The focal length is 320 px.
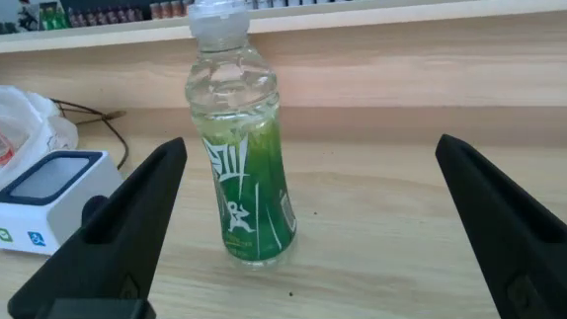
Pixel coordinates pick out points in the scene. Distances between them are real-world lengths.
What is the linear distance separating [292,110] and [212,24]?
397 millimetres

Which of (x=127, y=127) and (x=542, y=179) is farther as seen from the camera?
(x=127, y=127)

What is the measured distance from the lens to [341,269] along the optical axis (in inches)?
11.15

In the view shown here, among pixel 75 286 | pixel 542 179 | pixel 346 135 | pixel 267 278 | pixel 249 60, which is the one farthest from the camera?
pixel 346 135

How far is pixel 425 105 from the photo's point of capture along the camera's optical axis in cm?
52.3

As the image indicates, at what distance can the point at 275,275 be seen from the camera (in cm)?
28.7

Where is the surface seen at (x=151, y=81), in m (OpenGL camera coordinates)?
(-0.270, 0.160, -0.674)

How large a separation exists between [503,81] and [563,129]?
0.333 feet

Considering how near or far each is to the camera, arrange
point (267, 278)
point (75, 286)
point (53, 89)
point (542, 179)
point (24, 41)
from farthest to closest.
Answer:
point (53, 89) → point (24, 41) → point (542, 179) → point (267, 278) → point (75, 286)

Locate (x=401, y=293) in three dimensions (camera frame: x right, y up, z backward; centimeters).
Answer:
(9.4, -10.7, -25.7)

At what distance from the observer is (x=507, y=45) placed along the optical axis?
445 mm

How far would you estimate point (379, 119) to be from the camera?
512 millimetres

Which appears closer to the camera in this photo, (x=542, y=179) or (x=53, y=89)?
(x=542, y=179)

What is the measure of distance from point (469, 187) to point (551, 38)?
474 millimetres

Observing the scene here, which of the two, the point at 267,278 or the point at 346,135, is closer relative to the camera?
the point at 267,278

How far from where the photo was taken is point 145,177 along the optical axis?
0.10 metres

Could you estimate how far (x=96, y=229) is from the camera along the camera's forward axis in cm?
8.1

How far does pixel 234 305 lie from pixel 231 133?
0.475ft

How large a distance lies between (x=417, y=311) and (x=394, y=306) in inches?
0.65

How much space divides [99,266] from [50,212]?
310 millimetres

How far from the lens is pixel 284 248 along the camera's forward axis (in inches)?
11.03

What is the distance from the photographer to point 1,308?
0.977ft

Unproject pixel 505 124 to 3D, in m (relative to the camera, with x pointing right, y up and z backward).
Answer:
(0.313, 0.049, -0.451)
